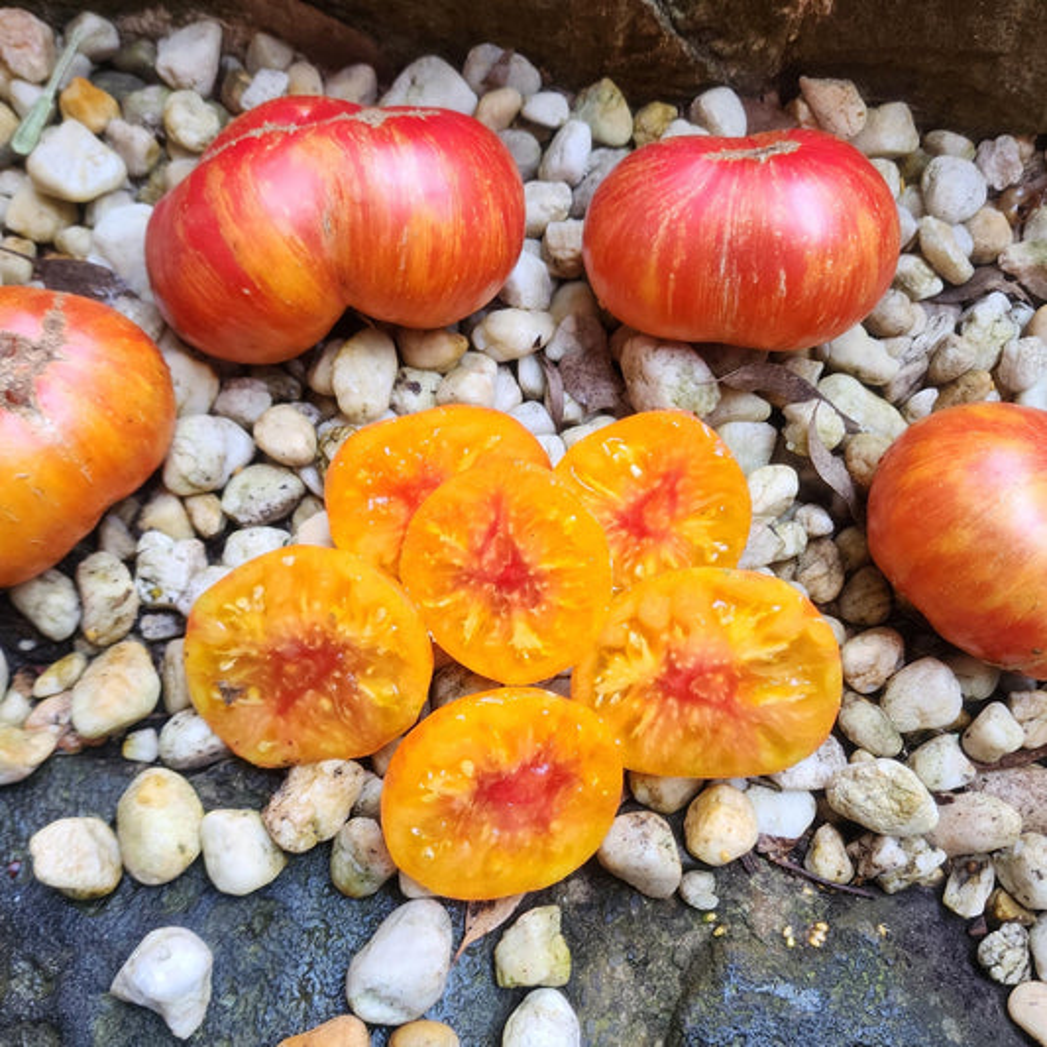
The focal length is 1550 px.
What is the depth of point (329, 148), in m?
0.482
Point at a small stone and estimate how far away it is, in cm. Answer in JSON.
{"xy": [401, 965], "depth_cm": 43.2}
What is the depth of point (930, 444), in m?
0.486
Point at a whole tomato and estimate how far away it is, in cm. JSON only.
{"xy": [334, 226], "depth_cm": 48.4}
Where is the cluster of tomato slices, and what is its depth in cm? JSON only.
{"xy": [521, 629], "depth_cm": 46.1}
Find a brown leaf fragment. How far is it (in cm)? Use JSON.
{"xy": [831, 470], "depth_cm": 52.0}
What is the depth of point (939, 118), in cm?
57.3
